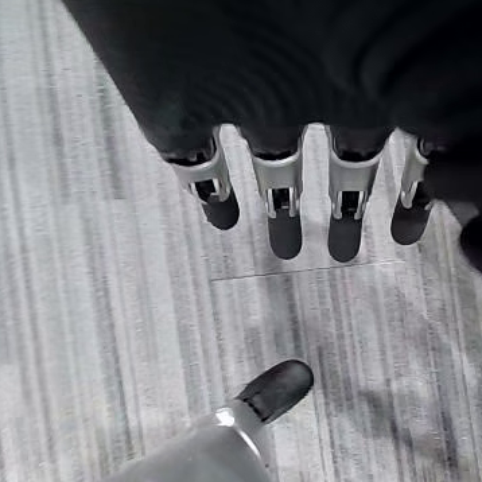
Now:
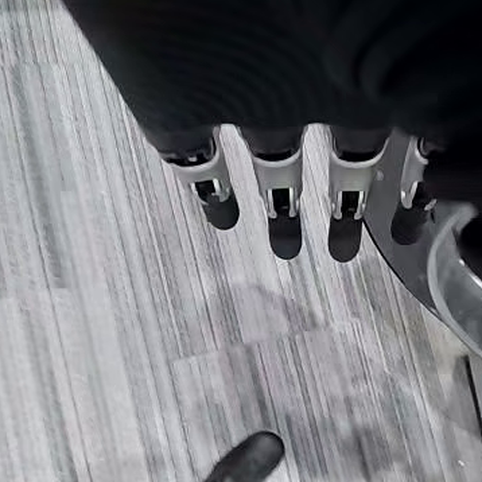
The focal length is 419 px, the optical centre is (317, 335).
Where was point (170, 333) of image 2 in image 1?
[214, 254]
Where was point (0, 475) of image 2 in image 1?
[55, 366]
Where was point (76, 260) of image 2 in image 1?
[133, 174]
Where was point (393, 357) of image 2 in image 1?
[434, 303]
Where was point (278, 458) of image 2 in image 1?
[307, 387]
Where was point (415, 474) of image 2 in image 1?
[442, 424]
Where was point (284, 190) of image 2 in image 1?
on the gripper
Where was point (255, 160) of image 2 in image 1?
on the gripper
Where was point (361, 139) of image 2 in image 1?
on the gripper
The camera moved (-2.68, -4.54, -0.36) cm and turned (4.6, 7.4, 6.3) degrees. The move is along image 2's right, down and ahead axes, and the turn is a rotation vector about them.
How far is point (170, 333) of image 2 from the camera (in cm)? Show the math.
Match in image 1: (214, 254)
Lens distortion: small
Without the rotation = (214, 254) rotated by (-4.6, -7.4, -6.3) degrees = (149, 301)
Parallax in y = 301 − 333 = -32 px
Pixels from centre = 301 − 335 = -34 px
Depth = (focal length × move down − pixels from centre × move ahead) ÷ parallax = (419 × (-4.54) − (-34) × (-0.36)) ÷ (-32) = (-1902.26 − 12.24) ÷ (-32) = -1914.5 ÷ (-32) = 59.8 cm
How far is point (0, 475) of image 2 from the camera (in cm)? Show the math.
Match in image 1: (55, 366)
Lens distortion: small
Without the rotation = (55, 366) rotated by (-4.6, -7.4, -6.3) degrees = (-24, 440)
Parallax in y = 440 − 475 = -35 px
Pixels from centre = 440 − 335 = 105 px
Depth = (focal length × move down − pixels from centre × move ahead) ÷ parallax = (419 × (-4.54) − 105 × (-0.36)) ÷ (-35) = (-1902.26 − (-37.8)) ÷ (-35) = -1864.46 ÷ (-35) = 53.3 cm
